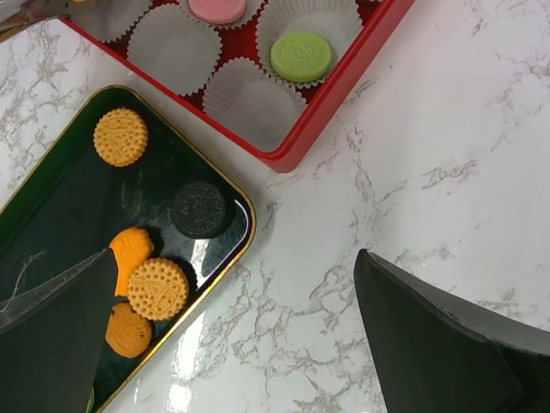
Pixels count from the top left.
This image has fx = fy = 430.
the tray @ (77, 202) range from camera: 36.9 cm
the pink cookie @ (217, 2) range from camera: 33.0 cm
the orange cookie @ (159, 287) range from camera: 32.4 cm
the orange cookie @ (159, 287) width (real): 4.6 cm
